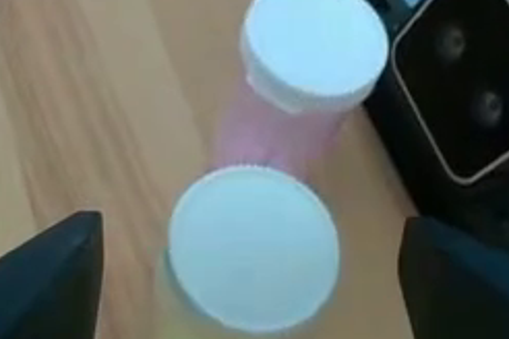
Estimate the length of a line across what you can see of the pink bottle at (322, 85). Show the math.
Actual size ~ 2.2 cm
Endpoints: (245, 67), (364, 95)
Size in the image = sqrt((364 - 245)**2 + (95 - 67)**2) = 122 px
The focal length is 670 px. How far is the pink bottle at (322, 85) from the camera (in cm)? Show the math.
Distance = focal length * actual size / size in the image = 670 * 2.2 / 122 = 12.1 cm
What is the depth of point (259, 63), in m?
0.120
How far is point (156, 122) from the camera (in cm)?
18.0
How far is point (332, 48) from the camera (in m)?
0.121
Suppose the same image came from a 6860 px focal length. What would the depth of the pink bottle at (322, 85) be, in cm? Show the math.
Distance = focal length * actual size / size in the image = 6860 * 2.2 / 122 = 123.7 cm
